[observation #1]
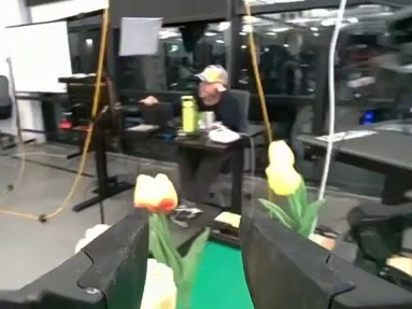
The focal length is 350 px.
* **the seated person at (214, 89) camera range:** 2.38 meters.
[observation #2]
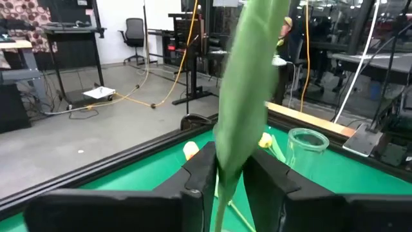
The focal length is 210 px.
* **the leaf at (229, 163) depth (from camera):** 0.08 meters.
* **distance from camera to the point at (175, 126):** 2.33 meters.
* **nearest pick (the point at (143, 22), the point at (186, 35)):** The point at (186, 35).
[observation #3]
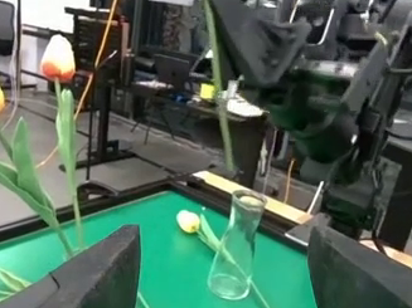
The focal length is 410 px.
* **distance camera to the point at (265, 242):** 0.73 meters.
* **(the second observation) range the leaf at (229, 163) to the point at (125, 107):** 2.84 meters.
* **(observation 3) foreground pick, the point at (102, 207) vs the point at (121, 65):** The point at (102, 207).
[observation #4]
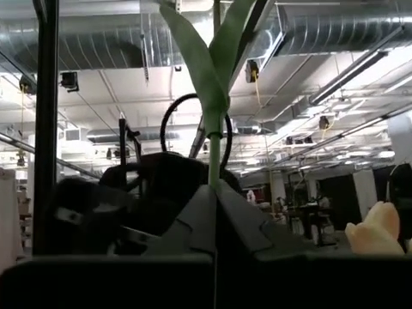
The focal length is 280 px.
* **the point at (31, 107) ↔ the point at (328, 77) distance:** 4.40 meters.
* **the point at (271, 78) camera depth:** 4.09 meters.
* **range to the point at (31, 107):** 3.88 meters.
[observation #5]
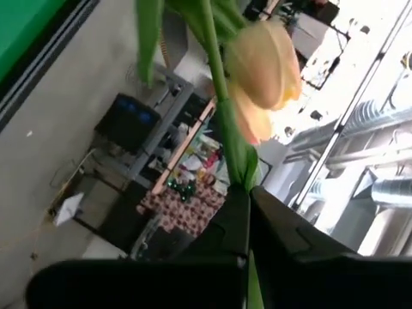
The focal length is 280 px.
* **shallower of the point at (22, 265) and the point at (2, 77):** The point at (2, 77).
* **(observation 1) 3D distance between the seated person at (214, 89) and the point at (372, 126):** 1.17 meters.
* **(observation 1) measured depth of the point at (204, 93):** 2.40 meters.
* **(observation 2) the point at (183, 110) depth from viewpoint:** 2.73 meters.
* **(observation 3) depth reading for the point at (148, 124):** 4.08 meters.
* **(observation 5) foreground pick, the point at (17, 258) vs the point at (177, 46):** The point at (17, 258).
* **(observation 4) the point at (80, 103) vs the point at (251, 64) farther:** The point at (80, 103).
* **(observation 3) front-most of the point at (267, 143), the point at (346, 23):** The point at (346, 23).
